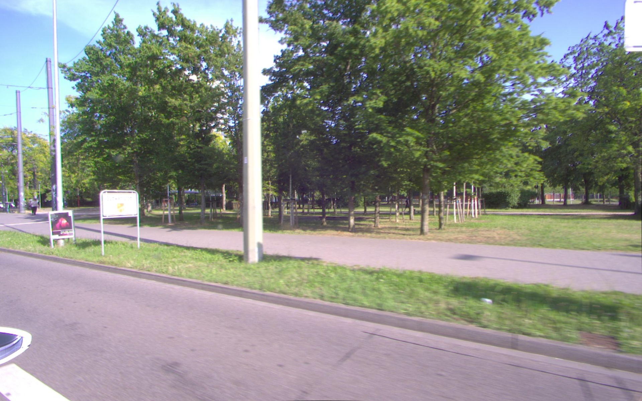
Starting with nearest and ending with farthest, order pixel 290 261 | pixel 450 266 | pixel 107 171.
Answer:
pixel 450 266 < pixel 290 261 < pixel 107 171

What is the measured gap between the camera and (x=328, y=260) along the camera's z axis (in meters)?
7.54

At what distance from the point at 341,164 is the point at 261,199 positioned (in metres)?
6.11

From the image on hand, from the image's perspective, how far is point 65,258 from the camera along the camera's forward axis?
9077 mm

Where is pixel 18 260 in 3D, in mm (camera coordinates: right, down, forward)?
(-8542, 1461, 9271)

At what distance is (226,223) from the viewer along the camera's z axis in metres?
18.4

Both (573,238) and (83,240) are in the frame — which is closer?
(573,238)

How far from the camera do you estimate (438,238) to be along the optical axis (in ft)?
35.5

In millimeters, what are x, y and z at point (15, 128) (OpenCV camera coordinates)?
(-40774, -10059, 43817)

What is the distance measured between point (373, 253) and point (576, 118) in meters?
6.72

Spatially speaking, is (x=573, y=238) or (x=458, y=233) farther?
(x=458, y=233)

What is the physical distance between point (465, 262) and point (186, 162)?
14907 mm

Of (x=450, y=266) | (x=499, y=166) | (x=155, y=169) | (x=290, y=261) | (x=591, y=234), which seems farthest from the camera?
(x=155, y=169)

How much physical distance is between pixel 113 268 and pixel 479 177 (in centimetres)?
1069

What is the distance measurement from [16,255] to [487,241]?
14.7m

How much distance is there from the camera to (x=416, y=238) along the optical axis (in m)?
10.6

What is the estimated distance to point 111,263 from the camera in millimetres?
7931

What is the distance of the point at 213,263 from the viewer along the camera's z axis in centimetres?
756

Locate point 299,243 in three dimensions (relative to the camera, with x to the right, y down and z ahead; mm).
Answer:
(-673, 1089, 10146)

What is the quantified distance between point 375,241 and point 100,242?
29.7 feet

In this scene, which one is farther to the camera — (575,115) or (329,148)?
(329,148)

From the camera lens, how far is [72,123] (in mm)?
23972

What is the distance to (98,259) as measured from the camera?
27.3ft
